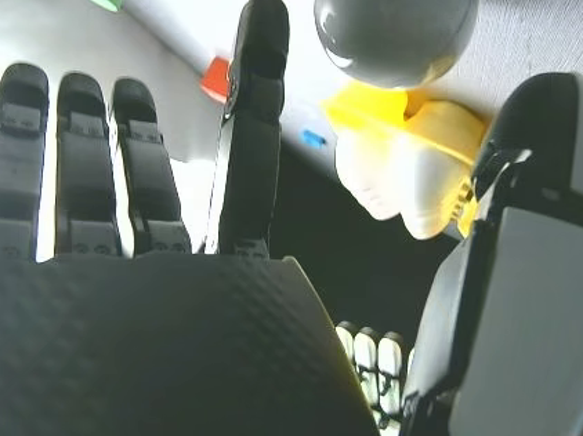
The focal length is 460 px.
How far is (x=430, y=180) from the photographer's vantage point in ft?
0.954

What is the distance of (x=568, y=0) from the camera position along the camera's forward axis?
16.3cm

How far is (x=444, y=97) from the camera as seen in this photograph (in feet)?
0.939

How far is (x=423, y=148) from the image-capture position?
0.287m
